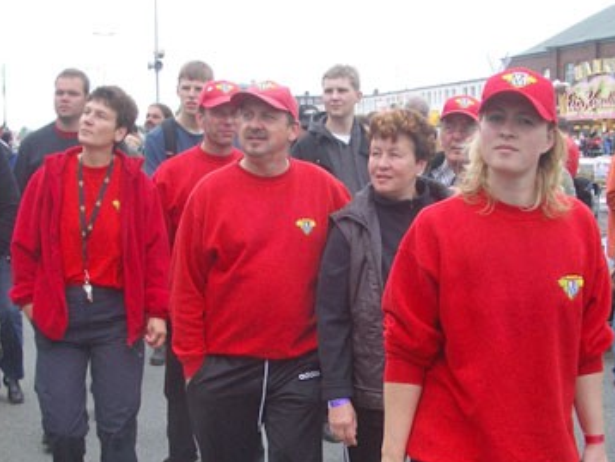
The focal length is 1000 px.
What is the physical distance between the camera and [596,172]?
22.5m

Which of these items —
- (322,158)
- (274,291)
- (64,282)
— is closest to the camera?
(274,291)

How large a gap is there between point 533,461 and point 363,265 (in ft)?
4.25

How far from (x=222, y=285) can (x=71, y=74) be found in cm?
323

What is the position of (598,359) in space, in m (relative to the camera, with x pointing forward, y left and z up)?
(2.84, -0.83, -0.37)

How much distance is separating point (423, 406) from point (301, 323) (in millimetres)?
1243

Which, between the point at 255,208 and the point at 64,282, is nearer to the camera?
the point at 255,208

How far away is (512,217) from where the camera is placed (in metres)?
2.66

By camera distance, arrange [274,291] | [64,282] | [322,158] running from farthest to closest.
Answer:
[322,158]
[64,282]
[274,291]

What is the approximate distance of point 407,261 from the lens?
2715 millimetres

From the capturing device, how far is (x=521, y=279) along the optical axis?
259 cm

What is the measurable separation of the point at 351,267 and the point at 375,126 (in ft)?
1.93

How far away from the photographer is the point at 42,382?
4695mm

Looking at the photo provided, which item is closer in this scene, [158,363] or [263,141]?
[263,141]

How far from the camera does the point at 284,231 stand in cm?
391

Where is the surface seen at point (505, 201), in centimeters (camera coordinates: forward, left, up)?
(269, -53, 8)

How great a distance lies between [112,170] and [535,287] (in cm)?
272

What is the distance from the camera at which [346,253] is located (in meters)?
3.76

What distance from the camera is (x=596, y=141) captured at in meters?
44.0

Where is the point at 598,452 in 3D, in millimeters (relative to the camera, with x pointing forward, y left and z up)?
(2800, -820, -624)

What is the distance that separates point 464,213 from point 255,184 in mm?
1469

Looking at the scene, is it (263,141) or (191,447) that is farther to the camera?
(191,447)

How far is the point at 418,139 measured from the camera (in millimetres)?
3875
